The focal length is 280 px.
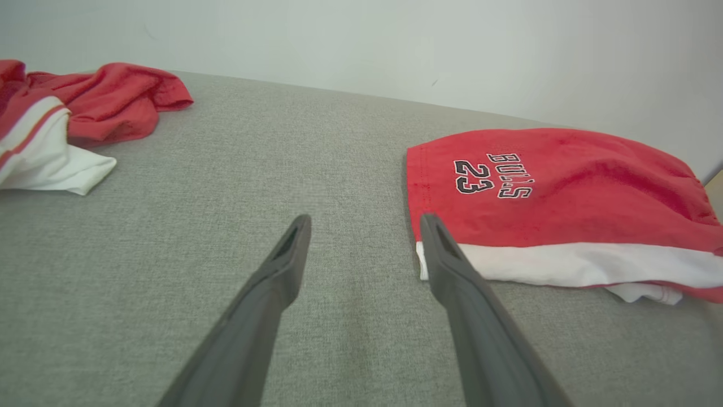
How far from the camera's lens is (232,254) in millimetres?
157

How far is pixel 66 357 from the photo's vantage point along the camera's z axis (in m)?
0.109

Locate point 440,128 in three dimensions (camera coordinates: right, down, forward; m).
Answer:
(0.100, -0.082, 0.338)

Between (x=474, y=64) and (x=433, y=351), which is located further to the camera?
(x=474, y=64)

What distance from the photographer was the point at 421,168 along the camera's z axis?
0.229 metres

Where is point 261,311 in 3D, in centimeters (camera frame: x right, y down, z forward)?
(-2.4, 2.9, 6.8)

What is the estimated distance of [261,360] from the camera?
6.6cm

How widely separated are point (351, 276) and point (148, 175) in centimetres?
15.7

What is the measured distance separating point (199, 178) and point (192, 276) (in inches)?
3.10

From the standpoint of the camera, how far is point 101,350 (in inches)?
4.51

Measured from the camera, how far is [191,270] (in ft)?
0.481

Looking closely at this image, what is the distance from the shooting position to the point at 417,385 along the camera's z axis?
126 millimetres

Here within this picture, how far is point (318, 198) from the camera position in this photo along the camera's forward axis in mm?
201

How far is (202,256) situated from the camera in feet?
0.502

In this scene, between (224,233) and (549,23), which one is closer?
(224,233)

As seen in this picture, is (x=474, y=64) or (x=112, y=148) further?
(x=474, y=64)

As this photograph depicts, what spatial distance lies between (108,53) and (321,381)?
0.667 metres

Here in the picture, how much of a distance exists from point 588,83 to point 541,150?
65.5 cm

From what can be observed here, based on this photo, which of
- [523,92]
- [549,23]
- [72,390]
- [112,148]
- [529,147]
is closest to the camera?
[72,390]

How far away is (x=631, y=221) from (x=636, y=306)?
0.061 meters

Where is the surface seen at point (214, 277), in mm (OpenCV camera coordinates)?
(-77, 45, 146)

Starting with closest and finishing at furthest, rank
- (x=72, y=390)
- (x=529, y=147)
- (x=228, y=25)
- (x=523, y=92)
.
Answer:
(x=72, y=390) → (x=529, y=147) → (x=228, y=25) → (x=523, y=92)
